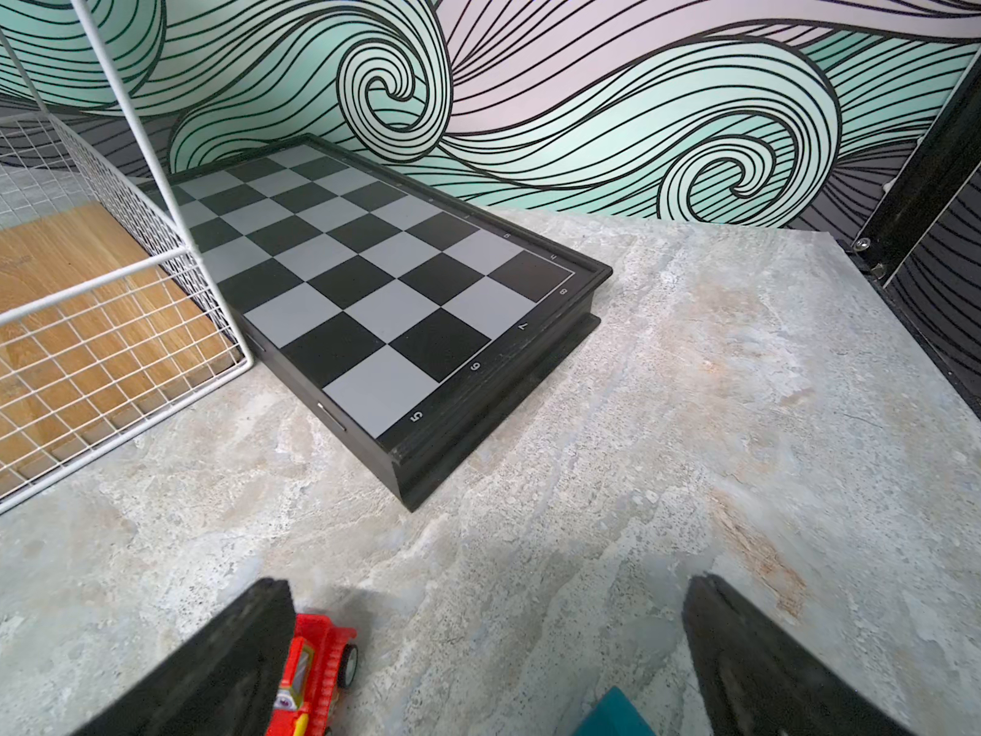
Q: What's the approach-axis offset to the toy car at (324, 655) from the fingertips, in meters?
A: 0.026m
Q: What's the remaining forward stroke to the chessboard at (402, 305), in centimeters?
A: 17.9cm
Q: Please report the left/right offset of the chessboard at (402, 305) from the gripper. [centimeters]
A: left: 4.6cm
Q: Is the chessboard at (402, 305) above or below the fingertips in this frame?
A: above
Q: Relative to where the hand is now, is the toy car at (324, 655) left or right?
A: left
